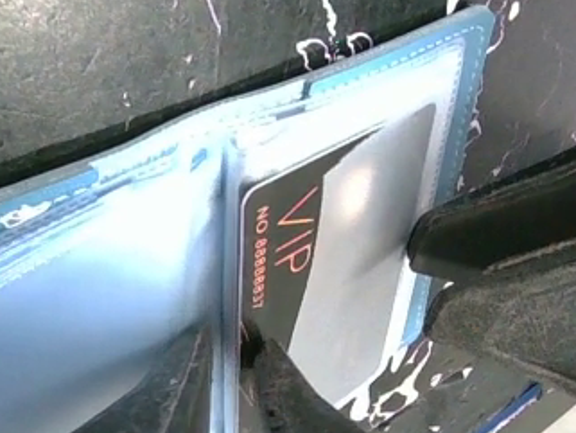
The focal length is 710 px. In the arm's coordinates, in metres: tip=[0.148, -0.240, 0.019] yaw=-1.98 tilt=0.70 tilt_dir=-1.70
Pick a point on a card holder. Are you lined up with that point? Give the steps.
Card holder: pixel (0, 345)
Where the gripper would land, going straight down: (227, 349)
Offset right in the image ≈ -0.045 m
Offset up in the image ≈ 0.033 m
Image right, in the arm's axes = (cos(yaw), sin(yaw)) = (cos(-1.98), sin(-1.98)) = (-0.398, -0.917)
Image up, in the arm's axes = (-sin(yaw), cos(yaw)) = (0.917, -0.398)
Move = offset right × image right + offset up × image up = -0.045 × (-0.398, -0.917) + 0.033 × (0.917, -0.398) = (0.048, 0.028) m
New position = tip + move = (0.148, -0.240) + (0.048, 0.028) = (0.196, -0.212) m
Distance to move = √(0.048² + 0.028²) = 0.056 m
Lined up (within 0.02 m)? 0.056 ≥ 0.02, so no
